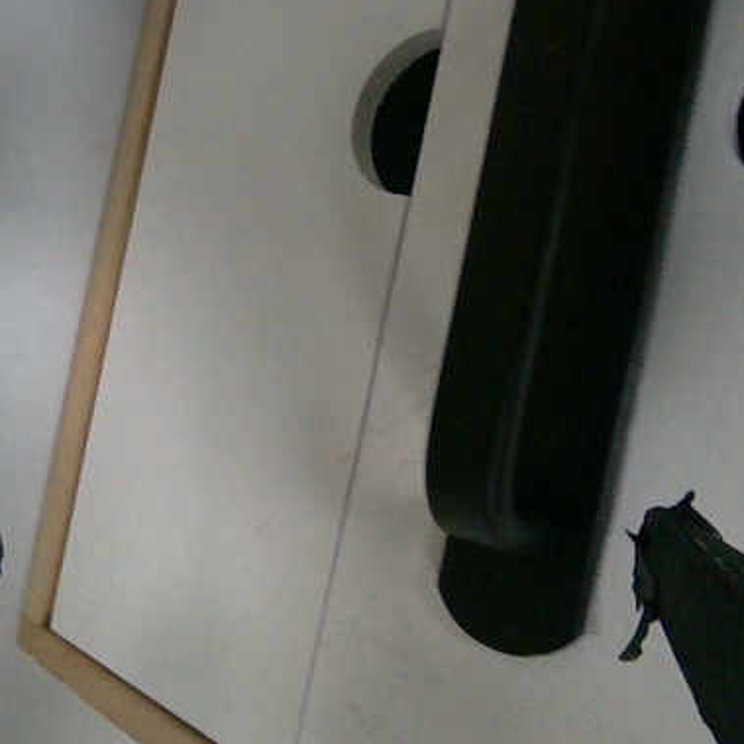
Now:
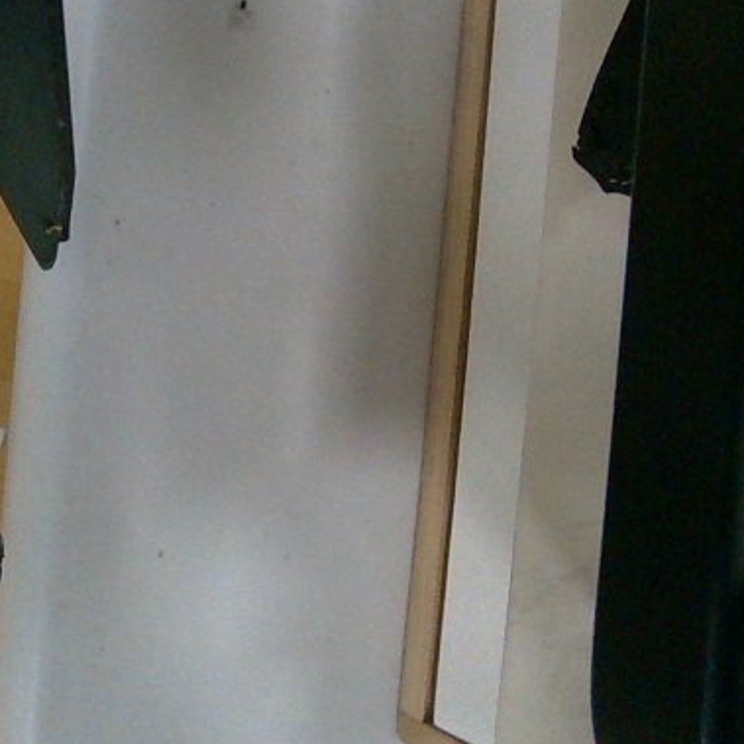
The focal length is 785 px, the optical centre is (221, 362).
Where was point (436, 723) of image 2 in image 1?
[52, 624]
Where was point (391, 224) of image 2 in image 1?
[48, 58]
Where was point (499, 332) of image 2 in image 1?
[152, 195]
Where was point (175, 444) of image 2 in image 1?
out of view
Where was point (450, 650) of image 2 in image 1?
[66, 546]
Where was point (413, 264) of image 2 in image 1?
[74, 111]
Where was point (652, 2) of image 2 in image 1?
on the gripper
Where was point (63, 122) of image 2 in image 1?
on the gripper
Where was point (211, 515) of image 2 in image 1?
out of view
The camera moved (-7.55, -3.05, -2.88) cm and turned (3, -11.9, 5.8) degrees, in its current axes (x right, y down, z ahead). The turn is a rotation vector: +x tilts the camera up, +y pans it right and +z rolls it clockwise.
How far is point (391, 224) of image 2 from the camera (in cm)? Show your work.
Same point in image 1: (48, 58)
Lens distortion: small
Corrected for the turn = (48, 58) rotated by (-3, 11.9, -5.8) degrees = (189, 122)
Disparity in x = 189 - 391 = -202 px
Pixels from centre = 189 - 221 = -32 px
Depth = (focal length · move right - pixels from centre · move ahead) / disparity = (785 · (-7.55) - (-32) · (-2.88)) / (-202) = (-5926.75 - 92.16) / (-202) = -6018.91 / (-202) = 29.8 cm
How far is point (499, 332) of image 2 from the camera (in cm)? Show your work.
Same point in image 1: (152, 195)
Lens distortion: small
Corrected for the turn = (152, 195) rotated by (-3, 11.9, -5.8) degrees = (301, 237)
Disparity in x = 301 - 499 = -198 px
Pixels from centre = 301 - 221 = 80 px
Depth = (focal length · move right - pixels from centre · move ahead) / disparity = (785 · (-7.55) - 80 · (-2.88)) / (-198) = (-5926.75 - (-230.4)) / (-198) = -5696.35 / (-198) = 28.8 cm
